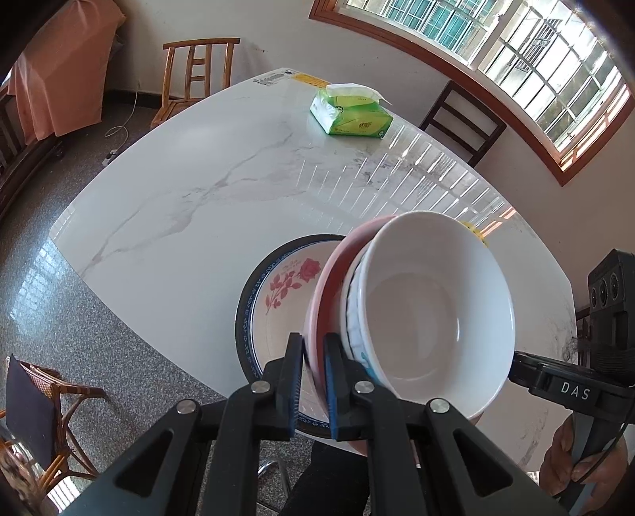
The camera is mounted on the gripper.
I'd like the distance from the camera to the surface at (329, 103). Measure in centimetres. Roughly 35.5 cm from the viewpoint.
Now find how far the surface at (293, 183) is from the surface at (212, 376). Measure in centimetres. I get 25.8 cm.
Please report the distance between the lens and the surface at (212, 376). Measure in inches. 7.9 in from the camera.
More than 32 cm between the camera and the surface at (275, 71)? Yep
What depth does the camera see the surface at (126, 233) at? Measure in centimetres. The camera is 22.7 cm from the surface at (126, 233).
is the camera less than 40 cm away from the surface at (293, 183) Yep
